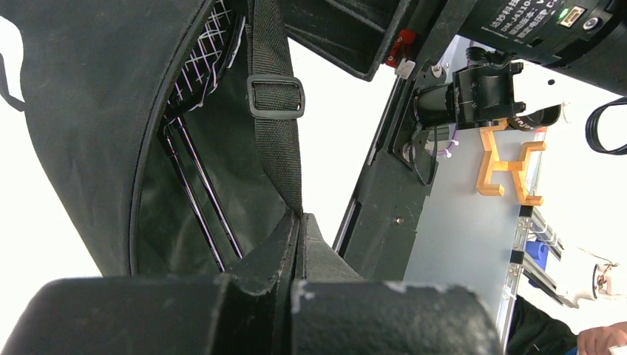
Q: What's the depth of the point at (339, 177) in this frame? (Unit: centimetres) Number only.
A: 42.2
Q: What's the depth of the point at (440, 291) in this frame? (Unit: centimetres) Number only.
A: 3.3
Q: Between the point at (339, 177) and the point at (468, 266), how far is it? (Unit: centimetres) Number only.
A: 38.5
